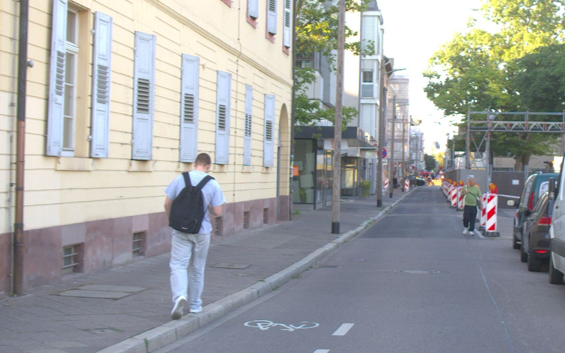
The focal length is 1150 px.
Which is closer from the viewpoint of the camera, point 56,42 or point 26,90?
point 26,90

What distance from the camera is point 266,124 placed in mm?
31043

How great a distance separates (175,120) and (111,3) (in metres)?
4.43

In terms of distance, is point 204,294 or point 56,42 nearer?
point 204,294

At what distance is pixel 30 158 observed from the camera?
43.1ft

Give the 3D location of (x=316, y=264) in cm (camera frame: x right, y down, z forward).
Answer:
(62, 157, 2056)

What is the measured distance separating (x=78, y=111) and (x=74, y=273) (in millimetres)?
2254

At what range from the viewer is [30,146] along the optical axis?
13.0 m

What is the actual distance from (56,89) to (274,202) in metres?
18.6

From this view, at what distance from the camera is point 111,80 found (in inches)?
643

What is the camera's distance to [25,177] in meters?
13.0

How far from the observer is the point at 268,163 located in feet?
104

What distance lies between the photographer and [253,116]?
2877 centimetres

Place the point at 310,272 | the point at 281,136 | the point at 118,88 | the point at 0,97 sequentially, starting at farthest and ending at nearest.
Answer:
the point at 281,136 → the point at 310,272 → the point at 118,88 → the point at 0,97

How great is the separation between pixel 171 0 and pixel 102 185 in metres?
4.75

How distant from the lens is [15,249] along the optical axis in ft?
42.6

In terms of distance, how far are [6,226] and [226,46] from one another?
13.0 metres

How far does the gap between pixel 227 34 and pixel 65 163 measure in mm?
10690

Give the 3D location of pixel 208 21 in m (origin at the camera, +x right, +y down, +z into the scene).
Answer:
(-1.48, -3.08, 23.00)

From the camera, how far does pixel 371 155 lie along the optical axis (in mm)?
76839

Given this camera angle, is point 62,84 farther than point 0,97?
Yes

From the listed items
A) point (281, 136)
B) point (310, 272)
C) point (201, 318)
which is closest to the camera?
point (201, 318)

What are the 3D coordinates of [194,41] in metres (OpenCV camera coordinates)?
(-1.68, -2.57, 22.02)
